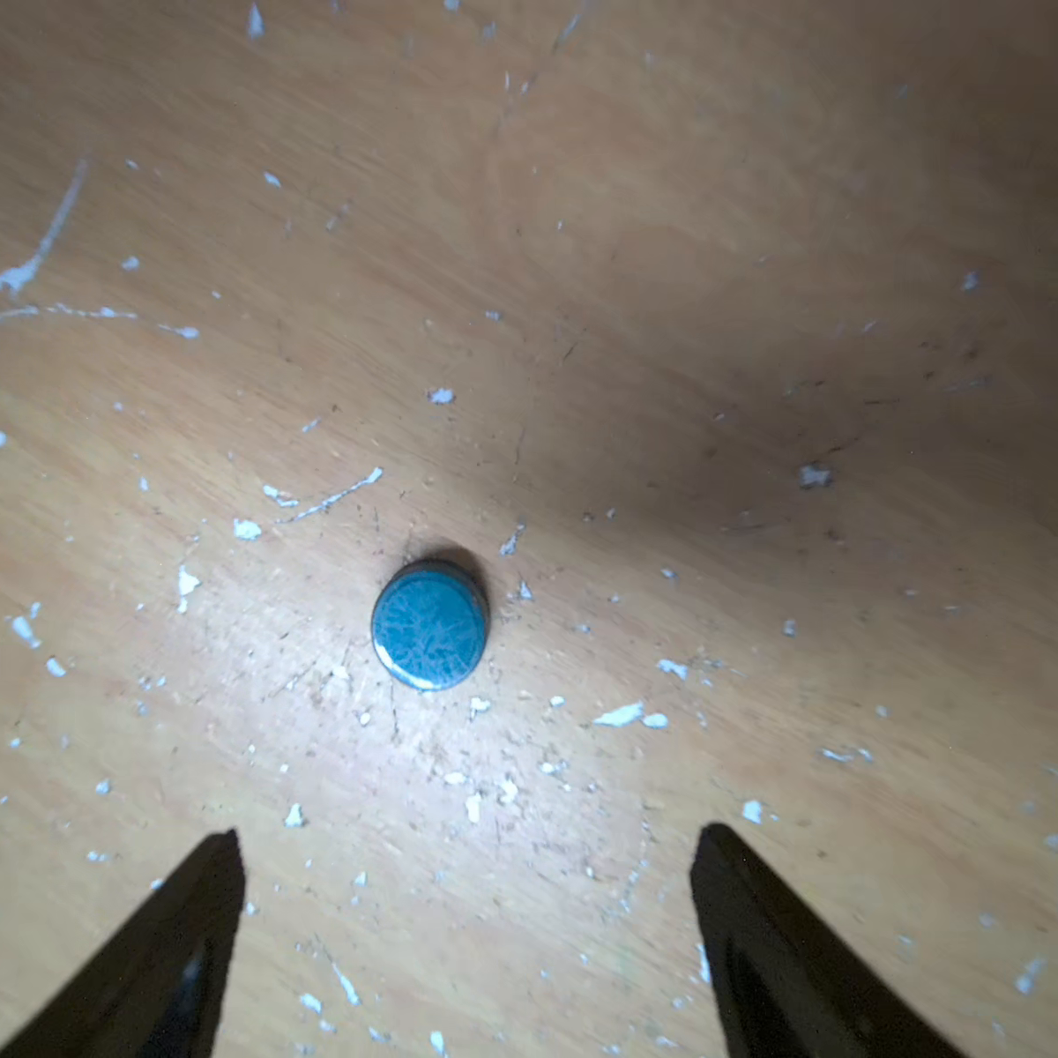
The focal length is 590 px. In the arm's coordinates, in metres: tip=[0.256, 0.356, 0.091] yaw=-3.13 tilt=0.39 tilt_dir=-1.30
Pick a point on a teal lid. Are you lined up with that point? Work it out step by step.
Teal lid: at (429, 627)
Where the gripper would land: (485, 682)
Error right in the picture ≈ -0.015 m
Error up in the picture ≈ 0.018 m
Picture right, in the arm's axes = (cos(yaw), sin(yaw)) = (cos(-3.13), sin(-3.13)) = (-1.000, -0.012)
Picture up, in the arm's axes = (-sin(yaw), cos(yaw)) = (0.012, -1.000)
Move = error right * picture right + error up * picture up = -0.015 * (-1.000, -0.012) + 0.018 * (0.012, -1.000) = (0.015, -0.018) m
Goal = tip + move = (0.256, 0.356) + (0.015, -0.018) = (0.271, 0.338) m
Length of the move = sqrt(0.015^2 + (-0.018)^2) = 0.023 m
Lined up (within 0.02 m)? 0.023 >= 0.02, so no
